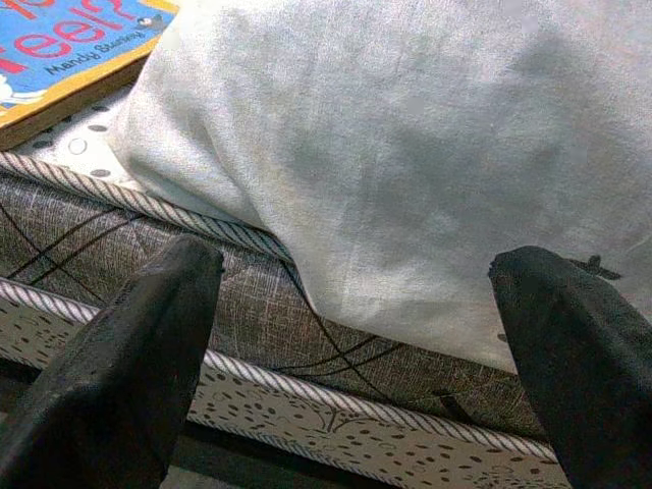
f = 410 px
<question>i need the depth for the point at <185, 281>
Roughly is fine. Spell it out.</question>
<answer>eight centimetres</answer>
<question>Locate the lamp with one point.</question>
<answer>can't see any lamp</answer>
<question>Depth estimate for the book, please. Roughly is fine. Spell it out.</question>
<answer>twenty-four centimetres</answer>
